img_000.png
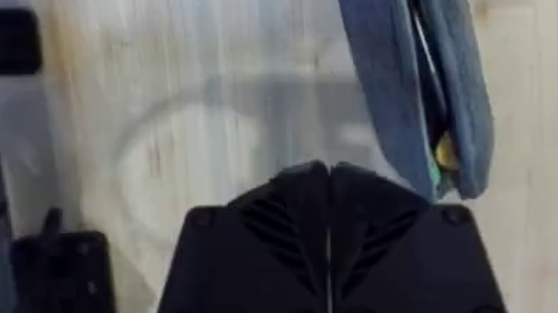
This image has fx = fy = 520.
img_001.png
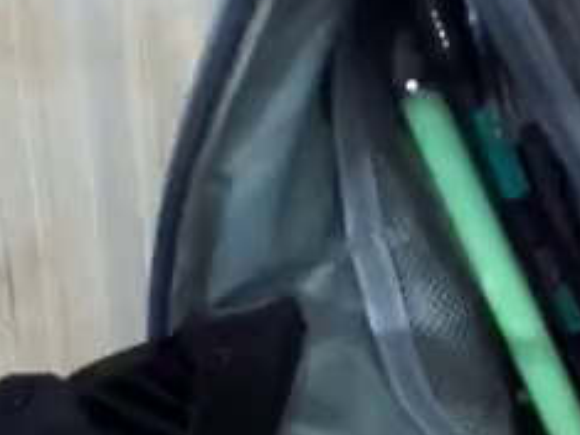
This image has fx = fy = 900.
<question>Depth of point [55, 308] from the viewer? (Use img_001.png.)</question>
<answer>~317 mm</answer>
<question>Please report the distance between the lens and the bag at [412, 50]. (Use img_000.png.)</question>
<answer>~295 mm</answer>
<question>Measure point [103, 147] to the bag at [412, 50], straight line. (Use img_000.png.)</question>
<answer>~240 mm</answer>
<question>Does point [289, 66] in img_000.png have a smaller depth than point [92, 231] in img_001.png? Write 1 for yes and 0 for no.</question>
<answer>0</answer>
